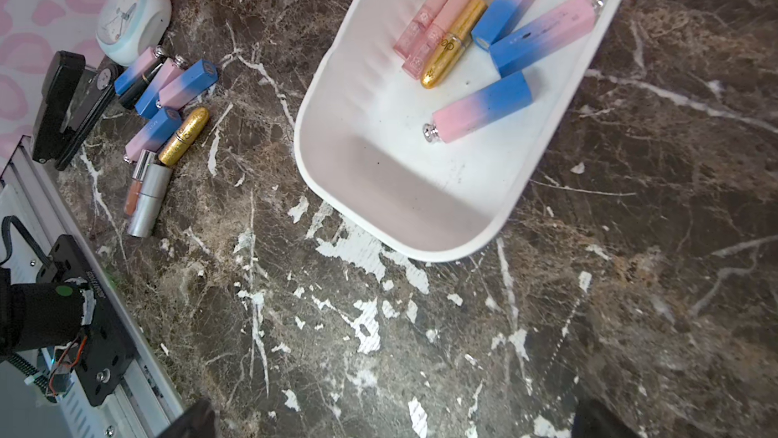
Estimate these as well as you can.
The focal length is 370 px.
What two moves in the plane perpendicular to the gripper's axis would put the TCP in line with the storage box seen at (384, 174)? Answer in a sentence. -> Aligning the claw with the storage box seen at (384, 174) in the tool frame takes 9 millimetres to the left and 50 millimetres down.
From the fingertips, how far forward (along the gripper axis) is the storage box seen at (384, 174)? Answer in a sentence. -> For the fingertips to be even with the storage box seen at (384, 174), the arm must advance 213 millimetres.
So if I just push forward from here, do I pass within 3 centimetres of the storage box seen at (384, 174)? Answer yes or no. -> No
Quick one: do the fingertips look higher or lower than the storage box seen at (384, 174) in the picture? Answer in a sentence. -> The fingertips are lower in the picture.
